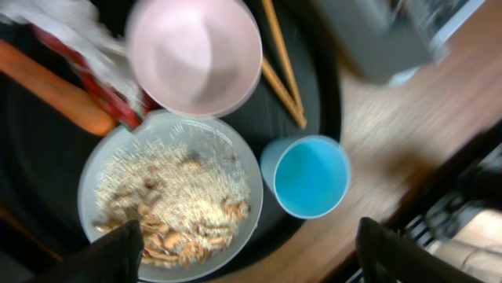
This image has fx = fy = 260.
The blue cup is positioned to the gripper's right.
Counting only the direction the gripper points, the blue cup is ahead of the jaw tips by 7.5 in.
